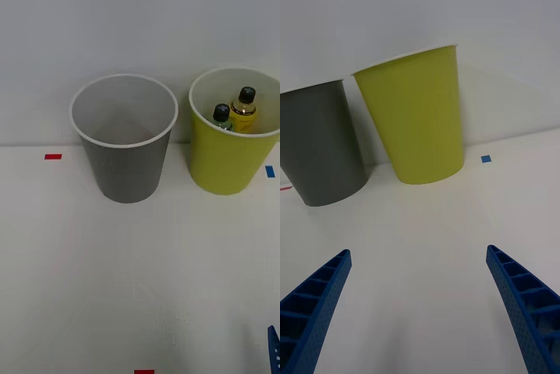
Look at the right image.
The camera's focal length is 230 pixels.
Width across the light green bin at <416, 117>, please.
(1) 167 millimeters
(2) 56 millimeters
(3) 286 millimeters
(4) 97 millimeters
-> (1) 167 millimeters
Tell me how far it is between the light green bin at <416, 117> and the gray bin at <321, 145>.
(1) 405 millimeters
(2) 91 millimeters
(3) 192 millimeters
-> (3) 192 millimeters
